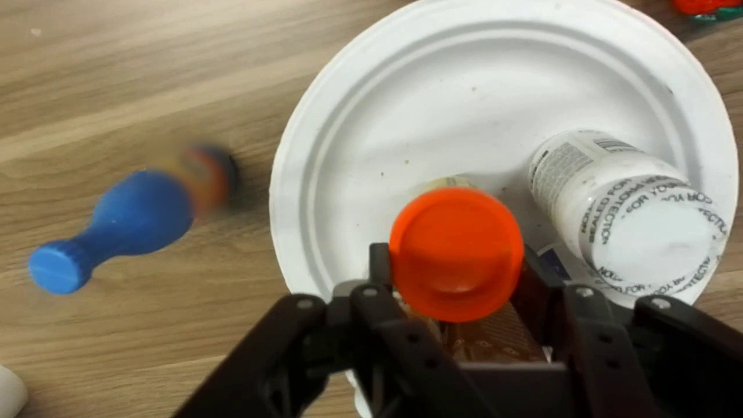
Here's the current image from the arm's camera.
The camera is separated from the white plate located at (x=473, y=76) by 20cm.
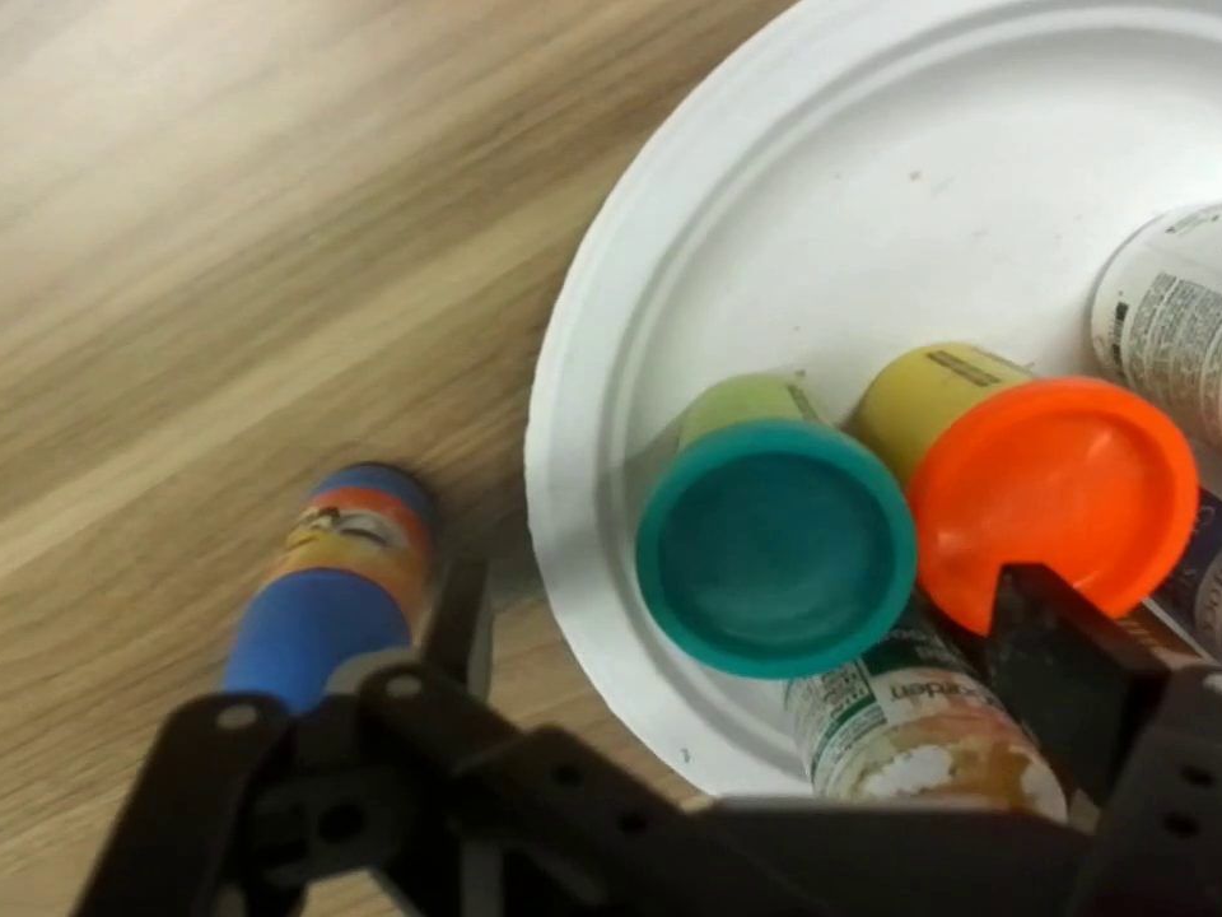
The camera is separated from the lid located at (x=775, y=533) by 17cm.
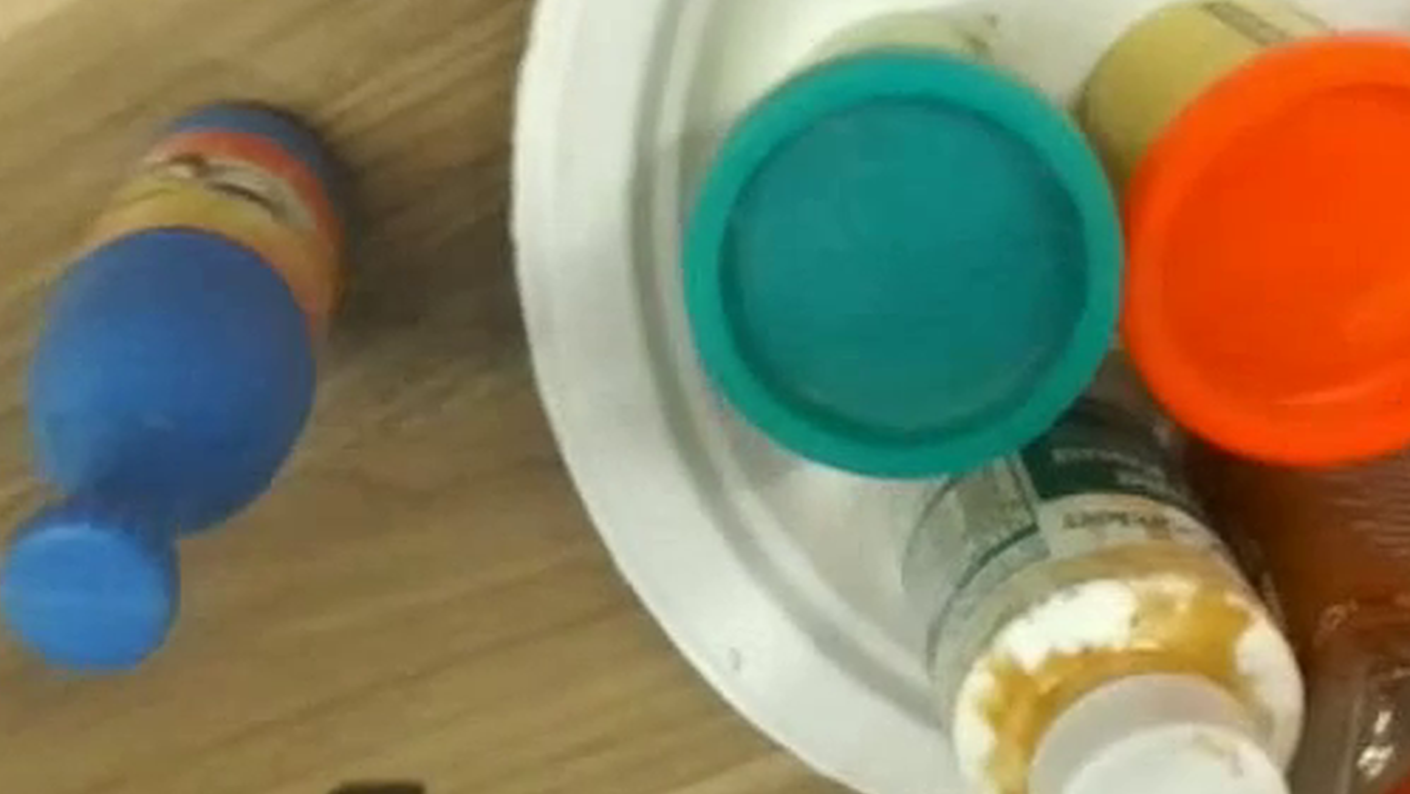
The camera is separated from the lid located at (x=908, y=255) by 24cm.
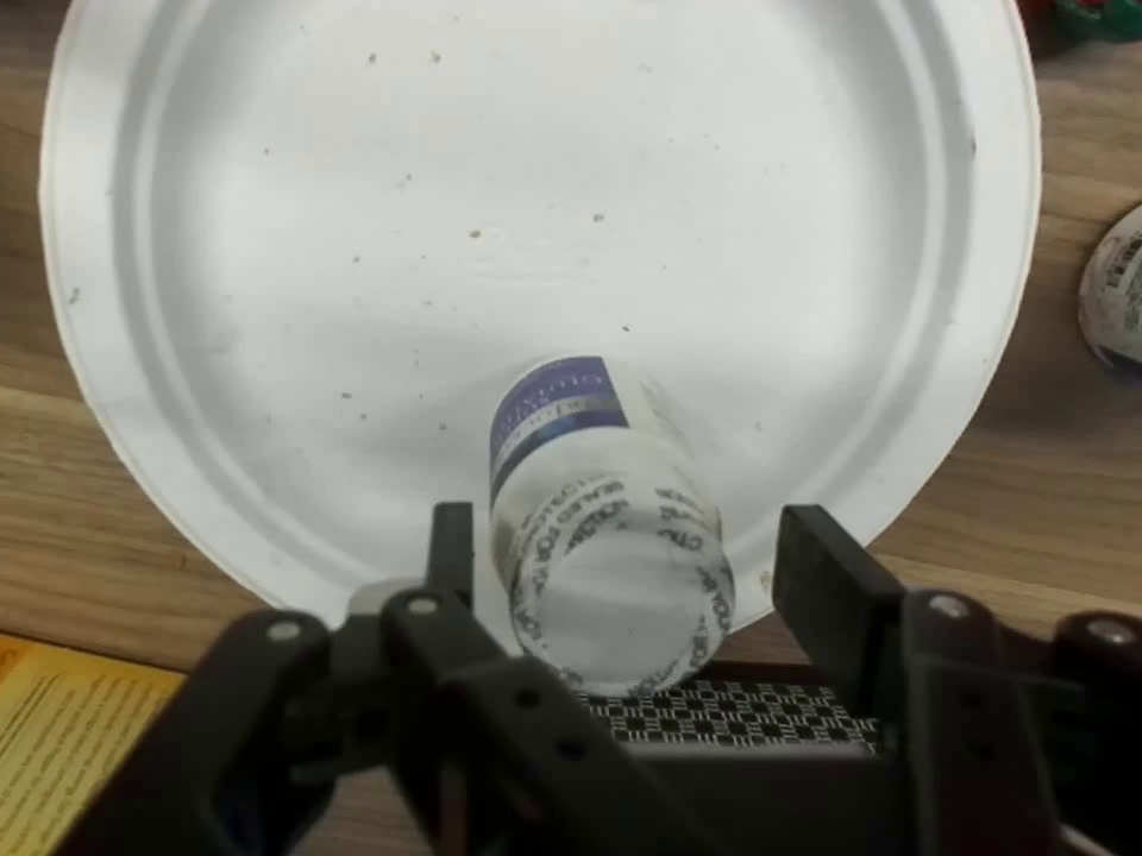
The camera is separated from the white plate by 21cm.
